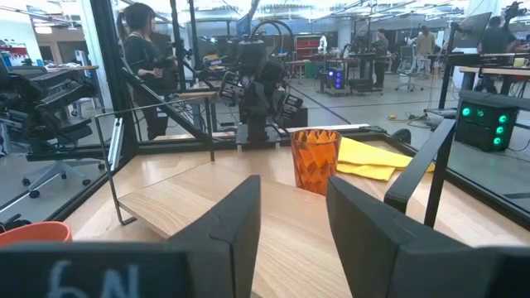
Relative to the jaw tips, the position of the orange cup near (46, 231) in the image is lower.
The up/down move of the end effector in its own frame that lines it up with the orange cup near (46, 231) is 5 inches down.
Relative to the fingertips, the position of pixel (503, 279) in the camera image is lower.
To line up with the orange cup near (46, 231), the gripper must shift left.
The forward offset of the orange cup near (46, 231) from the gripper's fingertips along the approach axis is 5 inches.
